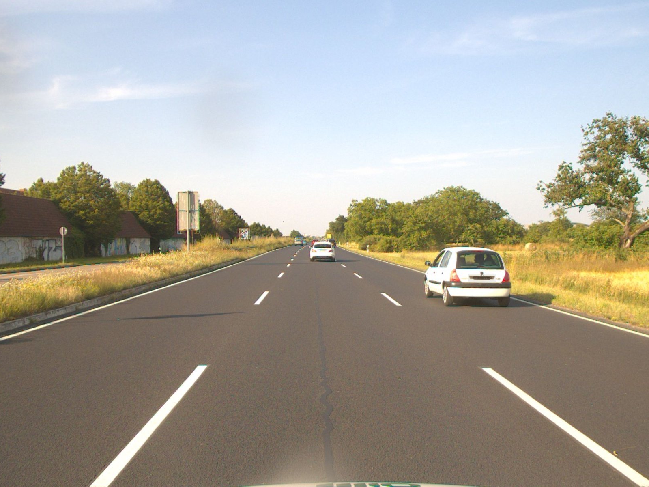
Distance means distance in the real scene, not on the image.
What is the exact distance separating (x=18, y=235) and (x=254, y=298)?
1991 inches

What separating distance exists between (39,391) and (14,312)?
18.1 feet

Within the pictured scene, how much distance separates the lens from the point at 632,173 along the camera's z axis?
3787cm

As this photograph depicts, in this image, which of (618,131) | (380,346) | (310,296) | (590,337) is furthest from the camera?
(618,131)

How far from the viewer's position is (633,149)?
36.8 meters

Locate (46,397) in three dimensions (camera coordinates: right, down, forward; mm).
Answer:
(-2751, 1452, 6536)

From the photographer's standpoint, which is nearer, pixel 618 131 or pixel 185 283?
pixel 185 283

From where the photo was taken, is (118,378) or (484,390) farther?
(118,378)

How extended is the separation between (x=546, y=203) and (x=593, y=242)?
414cm

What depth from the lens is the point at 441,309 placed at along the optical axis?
15.2 metres

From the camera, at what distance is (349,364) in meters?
8.38

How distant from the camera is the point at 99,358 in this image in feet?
28.4

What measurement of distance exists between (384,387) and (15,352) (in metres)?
5.44

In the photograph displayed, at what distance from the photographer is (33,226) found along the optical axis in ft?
216

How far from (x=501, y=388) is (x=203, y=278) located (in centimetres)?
2096

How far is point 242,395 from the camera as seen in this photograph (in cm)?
669

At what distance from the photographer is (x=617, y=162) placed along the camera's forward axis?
128 feet

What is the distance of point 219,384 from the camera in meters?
7.15

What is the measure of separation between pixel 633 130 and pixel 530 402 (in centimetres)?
3429

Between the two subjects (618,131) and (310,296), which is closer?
(310,296)

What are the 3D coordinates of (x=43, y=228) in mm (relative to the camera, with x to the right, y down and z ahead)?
(-28864, -1452, 67747)

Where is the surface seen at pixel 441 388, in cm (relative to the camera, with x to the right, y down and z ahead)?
(125, 148, 698)

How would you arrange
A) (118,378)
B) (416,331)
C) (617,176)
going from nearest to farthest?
1. (118,378)
2. (416,331)
3. (617,176)
